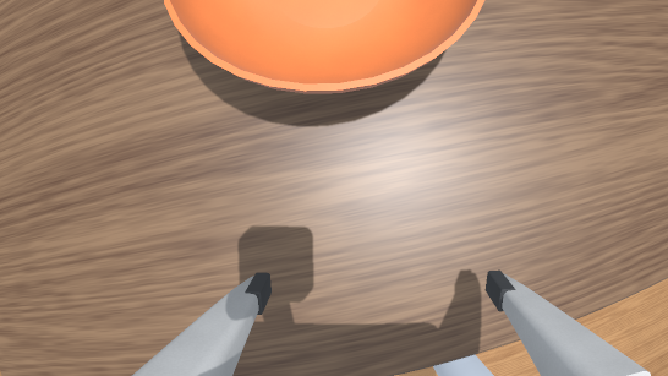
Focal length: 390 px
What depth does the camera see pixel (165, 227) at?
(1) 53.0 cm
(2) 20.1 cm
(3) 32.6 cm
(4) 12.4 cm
(2)
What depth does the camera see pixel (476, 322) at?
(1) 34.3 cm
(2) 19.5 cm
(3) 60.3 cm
(2)
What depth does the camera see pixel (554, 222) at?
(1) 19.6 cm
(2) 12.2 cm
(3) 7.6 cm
(1)
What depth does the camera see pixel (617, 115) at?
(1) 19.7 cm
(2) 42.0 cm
(1)
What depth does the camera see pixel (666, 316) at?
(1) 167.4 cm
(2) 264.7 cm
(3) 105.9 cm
(3)
